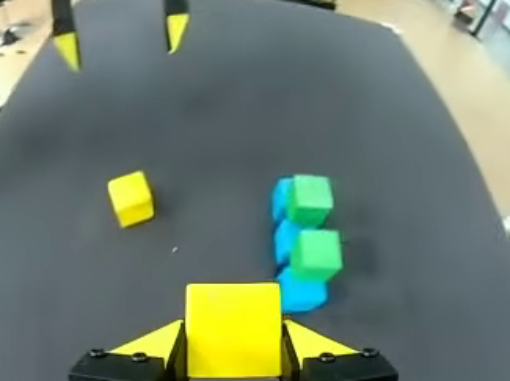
Prompt: Please work out how wide the green cube at column 317, row 256 is.
Response: 3.5cm

Prompt: depth from camera for the yellow cube at column 132, row 201
Response: 26.0cm

